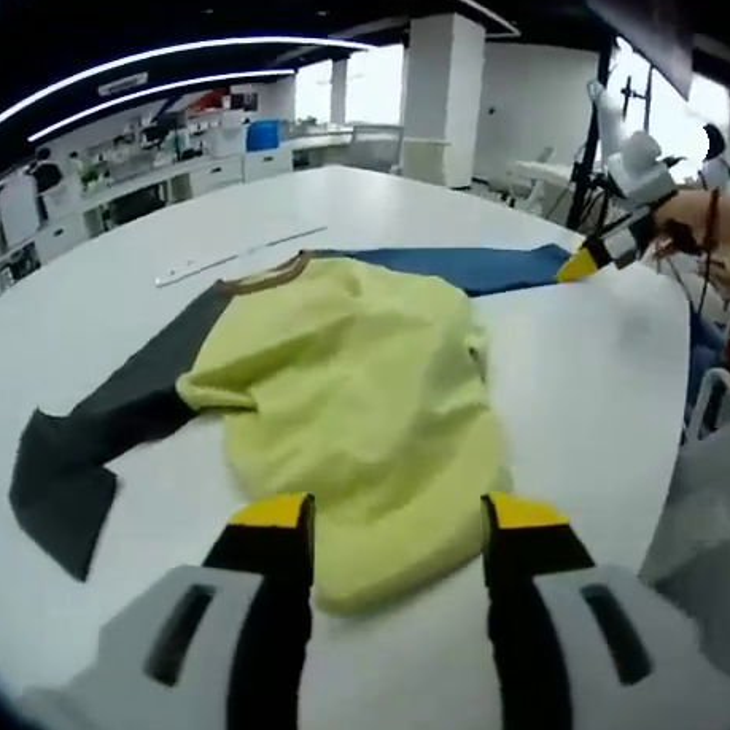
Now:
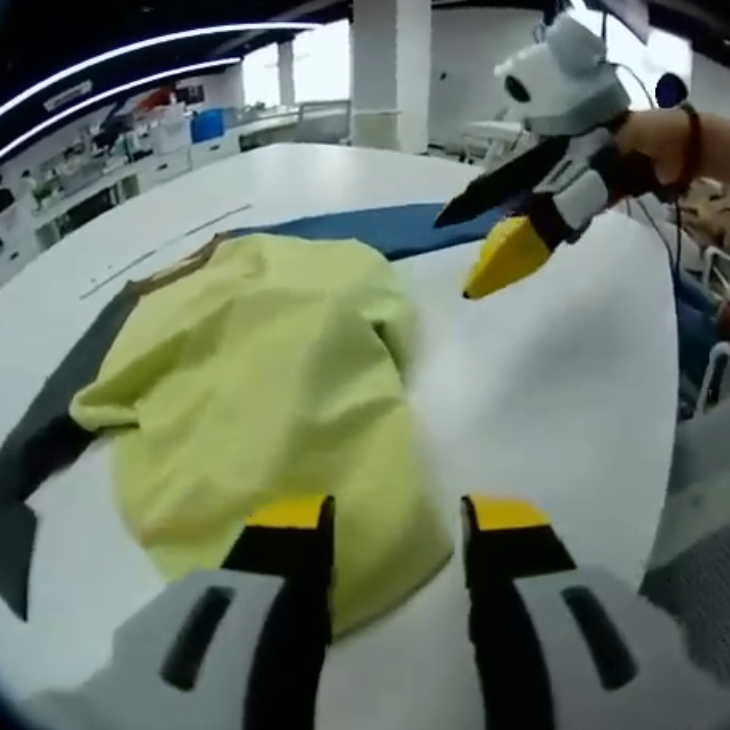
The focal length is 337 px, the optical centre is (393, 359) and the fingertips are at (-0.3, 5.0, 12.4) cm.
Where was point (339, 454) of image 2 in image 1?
[447, 439]
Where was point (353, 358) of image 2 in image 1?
[457, 371]
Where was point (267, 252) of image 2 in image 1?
[359, 276]
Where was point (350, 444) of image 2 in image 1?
[451, 436]
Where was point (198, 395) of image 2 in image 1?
[320, 388]
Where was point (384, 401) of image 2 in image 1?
[475, 406]
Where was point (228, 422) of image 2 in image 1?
[357, 410]
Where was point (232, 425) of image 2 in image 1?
[362, 412]
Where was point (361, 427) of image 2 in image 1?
[458, 424]
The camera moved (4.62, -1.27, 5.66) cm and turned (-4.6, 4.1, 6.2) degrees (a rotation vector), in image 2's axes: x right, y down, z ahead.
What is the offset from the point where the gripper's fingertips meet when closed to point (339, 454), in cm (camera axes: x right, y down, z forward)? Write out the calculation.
In image 1: (447, 439)
Lens distortion: small
Without the rotation = (447, 439) rotated by (4.6, -4.1, -6.2) degrees = (429, 405)
Disparity in x = 429 - 339 = 90 px
Pixels from centre = 429 - 393 = 36 px
Depth = (focal length * move right - pixels from centre * move ahead) / disparity = (337 * 4.62 - 36 * 5.66) / 90 = (1556.94 - 203.76) / 90 = 1353.18 / 90 = 15.0 cm
Right of the camera ~ -2.5 cm
Down from the camera ~ 4.4 cm
From the fingertips = (right, down, depth) - fingertips = (-2.5, 4.4, 15.0) - (-0.3, 5.0, 12.4) = (-2.2, -0.6, 2.6) cm
Between the fingers? no
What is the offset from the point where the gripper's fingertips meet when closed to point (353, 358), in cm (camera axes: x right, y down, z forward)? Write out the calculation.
In image 1: (457, 371)
Lens distortion: small
Without the rotation = (457, 371) rotated by (4.6, -4.1, -6.2) degrees = (432, 338)
Disparity in x = 432 - 353 = 79 px
Pixels from centre = 432 - 393 = 39 px
Depth = (focal length * move right - pixels from centre * move ahead) / disparity = (337 * 4.62 - 39 * 5.66) / 79 = (1556.94 - 220.74) / 79 = 1336.2 / 79 = 16.9 cm
Right of the camera = (x - centre x) * depth / focal length = (353 - 393) * 16.9 / 337 = -2.0 cm
Down from the camera = (y - centre y) * depth / focal length = (358 - 359) * 16.9 / 337 = -0.1 cm
From the fingertips = (right, down, depth) - fingertips = (-2.0, -0.1, 16.9) - (-0.3, 5.0, 12.4) = (-1.7, -5.1, 4.5) cm
Between the fingers? no
